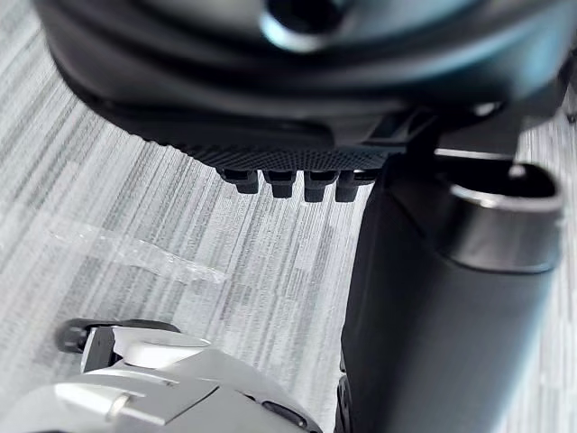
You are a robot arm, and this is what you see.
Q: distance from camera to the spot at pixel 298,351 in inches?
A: Close to 26.8 inches.
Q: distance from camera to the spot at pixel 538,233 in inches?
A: Close to 1.5 inches.
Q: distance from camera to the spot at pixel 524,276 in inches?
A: Close to 1.5 inches.
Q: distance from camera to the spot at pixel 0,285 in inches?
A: Close to 17.9 inches.
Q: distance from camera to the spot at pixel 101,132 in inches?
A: Close to 22.5 inches.
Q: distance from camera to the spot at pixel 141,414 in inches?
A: Close to 6.7 inches.
